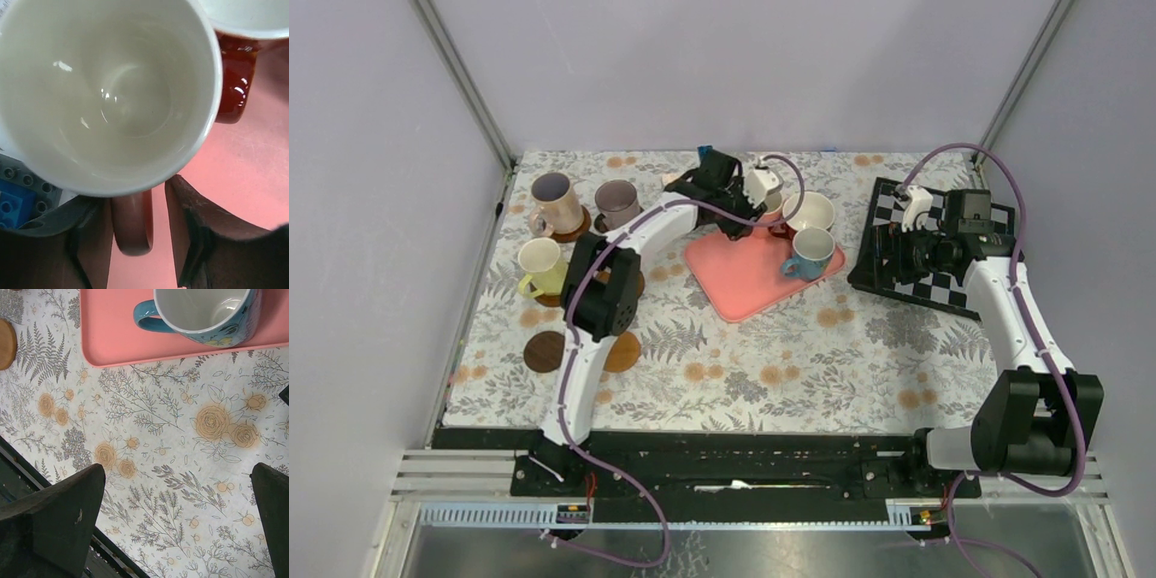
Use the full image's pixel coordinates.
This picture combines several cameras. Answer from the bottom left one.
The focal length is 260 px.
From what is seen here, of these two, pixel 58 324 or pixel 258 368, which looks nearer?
pixel 258 368

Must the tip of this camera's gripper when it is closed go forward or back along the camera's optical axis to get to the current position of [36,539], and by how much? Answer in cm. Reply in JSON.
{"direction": "back", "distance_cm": 6.4}

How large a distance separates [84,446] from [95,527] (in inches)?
4.99

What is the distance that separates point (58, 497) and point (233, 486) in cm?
23.9

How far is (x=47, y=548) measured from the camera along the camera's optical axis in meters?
0.090

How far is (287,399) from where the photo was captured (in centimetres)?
23.7

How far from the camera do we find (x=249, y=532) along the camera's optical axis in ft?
0.938

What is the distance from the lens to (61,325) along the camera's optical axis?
16.85 inches

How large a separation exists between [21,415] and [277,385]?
1.407 ft

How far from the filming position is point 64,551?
10.2 centimetres

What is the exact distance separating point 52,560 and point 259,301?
0.744 ft

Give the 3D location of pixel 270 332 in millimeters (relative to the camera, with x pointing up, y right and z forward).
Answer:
(107, 132, 258)

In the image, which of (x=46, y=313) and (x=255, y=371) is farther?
(x=46, y=313)

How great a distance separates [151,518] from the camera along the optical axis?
0.358m

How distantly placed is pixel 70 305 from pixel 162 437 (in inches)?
10.02

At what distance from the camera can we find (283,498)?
0.319ft

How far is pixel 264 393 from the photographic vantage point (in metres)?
0.268

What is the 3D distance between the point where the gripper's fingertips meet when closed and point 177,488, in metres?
0.194

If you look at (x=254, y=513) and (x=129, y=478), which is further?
(x=129, y=478)

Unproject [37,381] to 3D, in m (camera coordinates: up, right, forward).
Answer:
(0.088, -0.178, 0.467)

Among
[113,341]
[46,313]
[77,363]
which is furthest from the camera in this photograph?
[46,313]

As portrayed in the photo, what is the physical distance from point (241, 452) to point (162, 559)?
0.612ft

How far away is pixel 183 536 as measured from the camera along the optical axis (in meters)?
0.333

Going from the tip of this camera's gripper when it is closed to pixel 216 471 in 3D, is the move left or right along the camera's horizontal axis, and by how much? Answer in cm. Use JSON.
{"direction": "right", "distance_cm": 6.7}

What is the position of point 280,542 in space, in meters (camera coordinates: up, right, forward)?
(-0.045, 0.057, 0.101)

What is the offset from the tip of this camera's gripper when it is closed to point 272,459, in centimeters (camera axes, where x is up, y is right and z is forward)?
(-0.8, 12.0, 11.9)

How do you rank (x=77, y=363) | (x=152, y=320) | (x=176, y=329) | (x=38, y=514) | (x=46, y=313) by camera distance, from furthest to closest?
(x=46, y=313) > (x=77, y=363) > (x=152, y=320) > (x=176, y=329) > (x=38, y=514)
